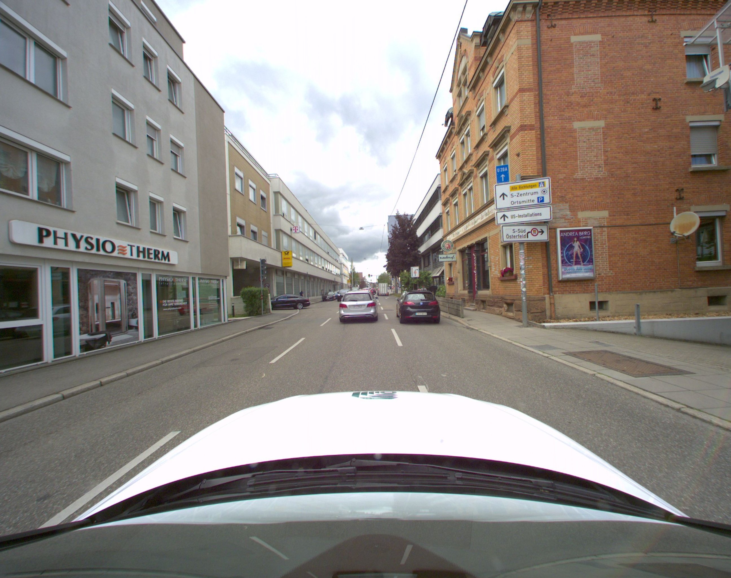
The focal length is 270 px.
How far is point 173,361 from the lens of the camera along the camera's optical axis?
7123 mm

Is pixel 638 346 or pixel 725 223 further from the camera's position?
pixel 725 223

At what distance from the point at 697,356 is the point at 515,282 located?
586 centimetres

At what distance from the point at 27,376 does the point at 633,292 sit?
17.1m

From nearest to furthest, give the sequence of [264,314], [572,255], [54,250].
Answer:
[54,250] → [572,255] → [264,314]

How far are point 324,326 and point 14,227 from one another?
8.79 m

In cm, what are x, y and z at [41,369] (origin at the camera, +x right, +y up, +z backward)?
(-722, -178, -600)

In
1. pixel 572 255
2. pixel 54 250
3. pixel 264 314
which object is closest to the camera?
pixel 54 250

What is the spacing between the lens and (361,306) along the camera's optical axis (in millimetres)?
12269

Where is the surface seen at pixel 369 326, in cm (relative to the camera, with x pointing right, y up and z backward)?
(-3, -156, -1096)

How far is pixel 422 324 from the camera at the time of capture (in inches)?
448

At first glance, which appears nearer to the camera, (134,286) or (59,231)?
(59,231)

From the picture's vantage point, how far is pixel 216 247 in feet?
46.1

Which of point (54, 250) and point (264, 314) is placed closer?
point (54, 250)

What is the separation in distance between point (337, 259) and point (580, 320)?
69.3 metres

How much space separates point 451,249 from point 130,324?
16.7 meters

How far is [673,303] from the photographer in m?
9.91

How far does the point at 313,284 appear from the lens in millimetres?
47900

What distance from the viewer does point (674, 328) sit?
9.07 m

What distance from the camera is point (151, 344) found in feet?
28.7

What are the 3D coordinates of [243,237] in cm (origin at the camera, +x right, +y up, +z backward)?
(-936, 360, -2012)

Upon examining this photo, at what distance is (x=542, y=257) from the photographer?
996 cm

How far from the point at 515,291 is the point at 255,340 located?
1003 cm
